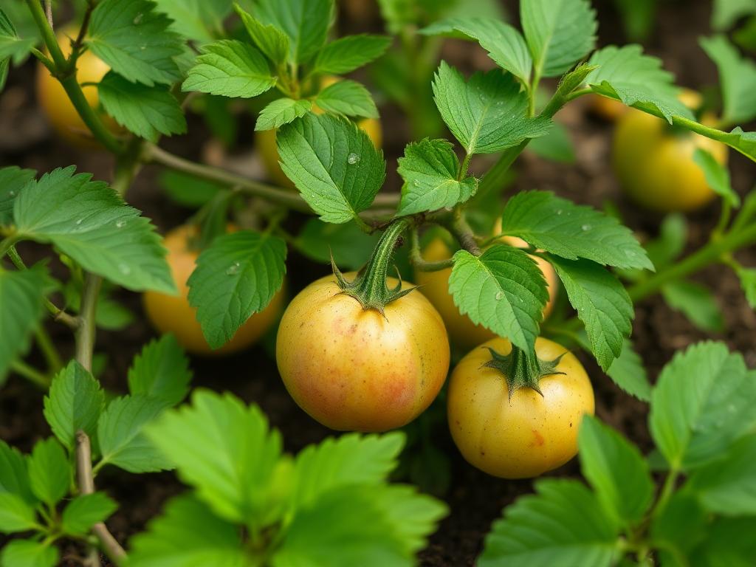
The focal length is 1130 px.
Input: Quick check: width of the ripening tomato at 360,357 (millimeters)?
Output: About 61 mm
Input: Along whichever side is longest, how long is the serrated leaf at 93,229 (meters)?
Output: About 0.060 m
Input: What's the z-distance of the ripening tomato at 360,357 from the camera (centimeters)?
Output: About 39.0 cm
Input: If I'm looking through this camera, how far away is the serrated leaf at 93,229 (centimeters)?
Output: About 38.2 cm
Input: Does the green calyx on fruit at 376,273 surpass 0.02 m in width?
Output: Yes
